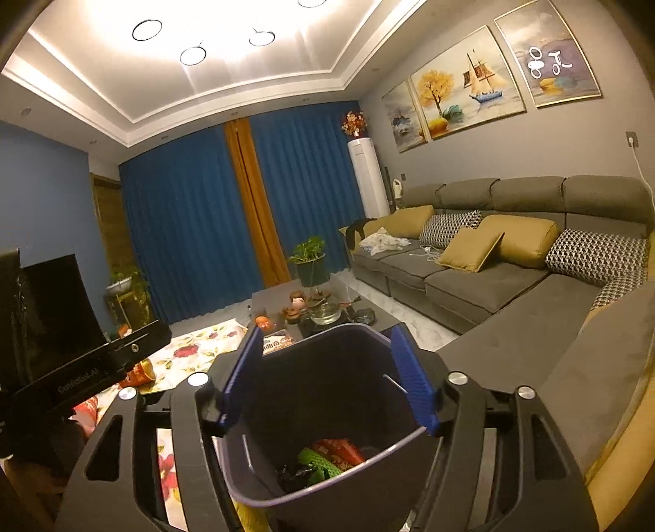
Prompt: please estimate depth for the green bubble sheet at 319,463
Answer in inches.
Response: approximately 12.1 inches

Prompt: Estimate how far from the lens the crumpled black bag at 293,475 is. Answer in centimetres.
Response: approximately 28.5 centimetres

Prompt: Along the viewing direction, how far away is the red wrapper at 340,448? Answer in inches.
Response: approximately 13.7 inches

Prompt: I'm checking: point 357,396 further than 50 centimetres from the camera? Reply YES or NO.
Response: NO

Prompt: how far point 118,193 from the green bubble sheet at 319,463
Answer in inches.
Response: approximately 150.7 inches

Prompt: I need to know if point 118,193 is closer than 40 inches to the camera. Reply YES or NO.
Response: NO

